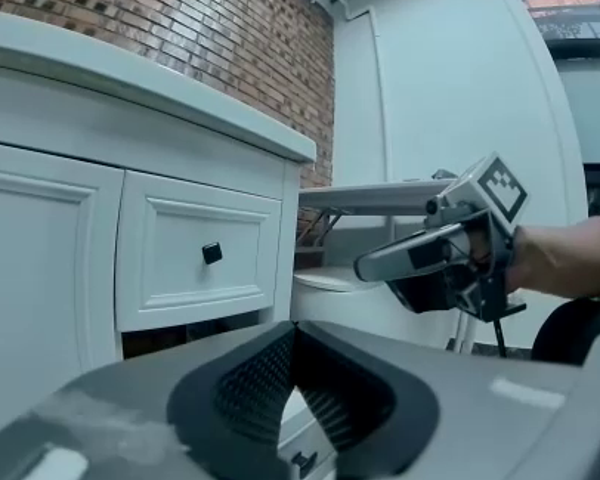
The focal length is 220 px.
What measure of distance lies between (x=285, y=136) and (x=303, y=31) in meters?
1.235

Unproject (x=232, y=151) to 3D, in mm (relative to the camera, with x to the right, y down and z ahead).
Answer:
(-115, -151, 351)

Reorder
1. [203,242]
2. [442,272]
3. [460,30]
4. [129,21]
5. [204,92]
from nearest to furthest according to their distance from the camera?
[442,272] < [204,92] < [203,242] < [129,21] < [460,30]

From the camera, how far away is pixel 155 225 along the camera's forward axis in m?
0.279

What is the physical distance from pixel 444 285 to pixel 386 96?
123.9 cm

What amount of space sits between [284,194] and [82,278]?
1.215ft

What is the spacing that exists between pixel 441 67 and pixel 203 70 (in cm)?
119.7

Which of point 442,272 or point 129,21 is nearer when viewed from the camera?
point 442,272

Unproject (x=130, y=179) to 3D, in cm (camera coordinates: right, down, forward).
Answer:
(-22.4, -7.4, 24.1)

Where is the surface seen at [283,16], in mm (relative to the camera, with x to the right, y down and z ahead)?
(-76, -1249, 882)

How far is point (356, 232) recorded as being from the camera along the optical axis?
3.820ft

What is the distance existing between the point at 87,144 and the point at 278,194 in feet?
1.093

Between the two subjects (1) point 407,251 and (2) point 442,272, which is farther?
(2) point 442,272

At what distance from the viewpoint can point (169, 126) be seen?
26.5cm

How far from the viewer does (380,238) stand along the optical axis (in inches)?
43.23

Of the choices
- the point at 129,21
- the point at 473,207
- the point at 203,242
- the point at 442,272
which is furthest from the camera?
the point at 129,21

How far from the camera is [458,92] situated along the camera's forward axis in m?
0.847

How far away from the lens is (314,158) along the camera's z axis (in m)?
0.462

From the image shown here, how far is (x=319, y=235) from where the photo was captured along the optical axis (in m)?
1.148

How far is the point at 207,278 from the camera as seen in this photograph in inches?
13.86

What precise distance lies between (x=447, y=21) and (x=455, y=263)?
1.572 meters

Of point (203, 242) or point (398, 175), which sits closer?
point (203, 242)

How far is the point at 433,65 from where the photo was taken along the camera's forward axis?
893mm
